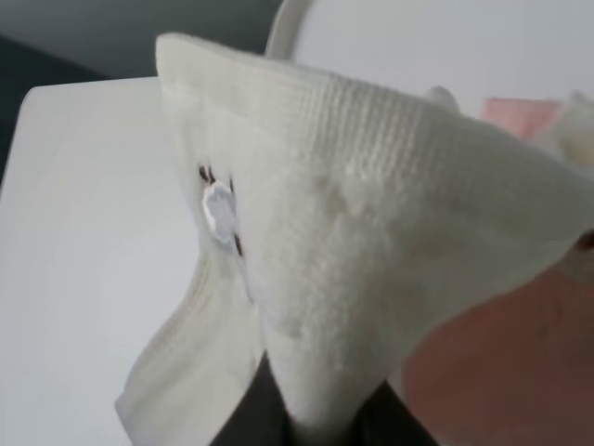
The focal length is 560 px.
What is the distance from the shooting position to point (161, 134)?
409 mm

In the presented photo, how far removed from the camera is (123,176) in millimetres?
438

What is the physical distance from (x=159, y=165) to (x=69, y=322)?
0.16m

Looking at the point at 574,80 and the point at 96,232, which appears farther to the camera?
the point at 96,232

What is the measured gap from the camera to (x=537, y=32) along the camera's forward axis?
24.2 centimetres

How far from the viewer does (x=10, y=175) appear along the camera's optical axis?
0.58 m

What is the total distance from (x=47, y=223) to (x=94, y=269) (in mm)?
94

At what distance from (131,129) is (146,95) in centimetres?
2.9

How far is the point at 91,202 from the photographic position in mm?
467

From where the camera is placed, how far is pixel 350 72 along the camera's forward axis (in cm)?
30.6

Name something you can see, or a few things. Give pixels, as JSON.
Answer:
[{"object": "pink towel", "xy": [519, 116]}, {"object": "small white tag", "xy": [219, 212]}, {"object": "cream towel", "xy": [372, 259]}]

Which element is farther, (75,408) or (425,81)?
(75,408)

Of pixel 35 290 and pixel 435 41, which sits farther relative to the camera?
pixel 35 290

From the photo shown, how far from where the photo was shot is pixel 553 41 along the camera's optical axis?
0.779ft

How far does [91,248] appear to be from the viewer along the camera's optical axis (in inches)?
18.06

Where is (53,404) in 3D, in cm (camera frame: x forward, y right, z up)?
(46.5, -20.0, -14.6)

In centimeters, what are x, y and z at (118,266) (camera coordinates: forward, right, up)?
(43.1, -13.7, -3.1)

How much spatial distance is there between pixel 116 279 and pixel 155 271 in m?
0.05
